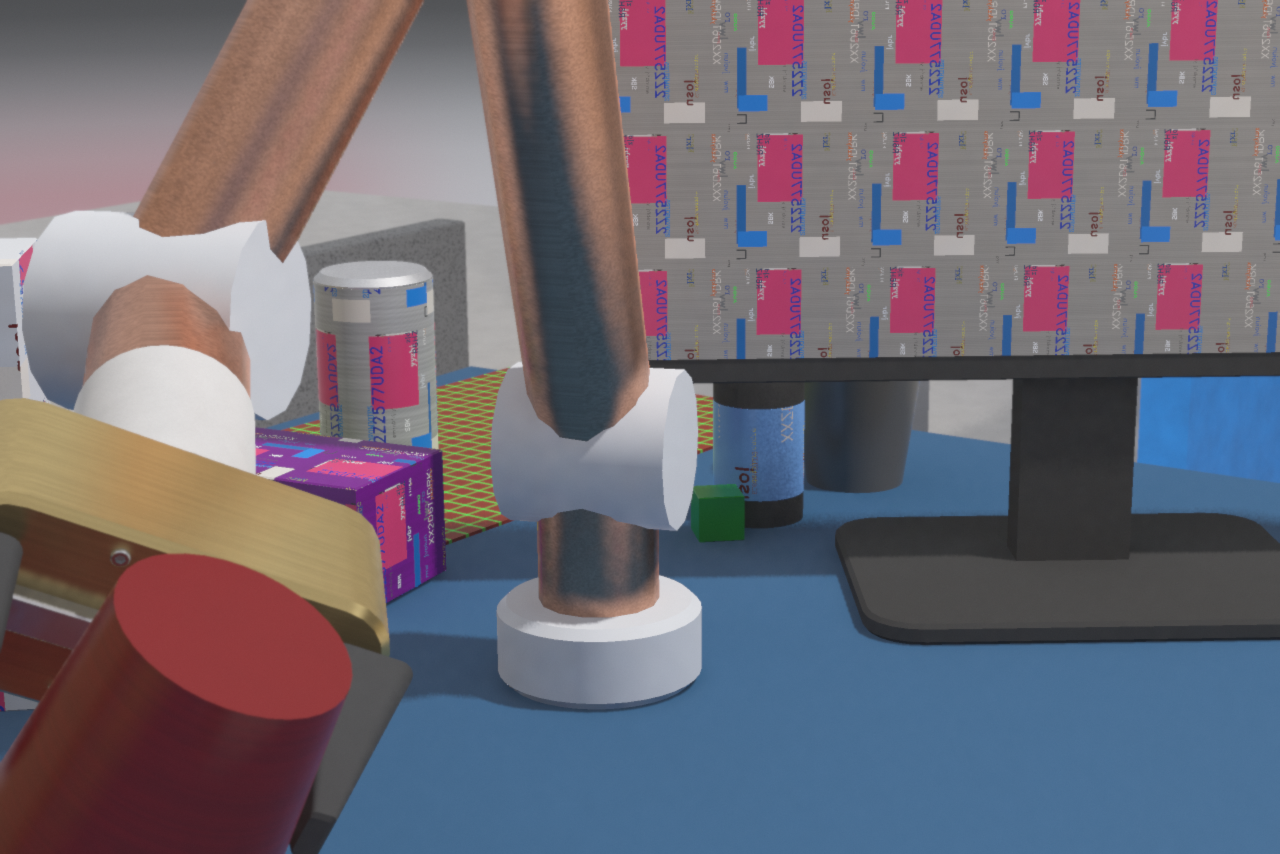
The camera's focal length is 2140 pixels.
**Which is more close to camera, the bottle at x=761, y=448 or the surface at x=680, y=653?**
The surface at x=680, y=653

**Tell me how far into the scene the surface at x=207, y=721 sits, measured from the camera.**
Approx. 45.2 cm

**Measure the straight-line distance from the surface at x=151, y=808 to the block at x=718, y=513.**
Approx. 66.5 cm

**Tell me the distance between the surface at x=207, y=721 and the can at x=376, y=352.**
Approx. 72.8 cm

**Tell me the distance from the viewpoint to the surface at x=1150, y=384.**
Approx. 246.8 cm

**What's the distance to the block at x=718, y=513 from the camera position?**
Approx. 110.7 cm

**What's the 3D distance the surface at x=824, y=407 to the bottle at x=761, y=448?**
Approx. 7.6 cm

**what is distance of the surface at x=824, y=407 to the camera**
Approx. 118.3 cm

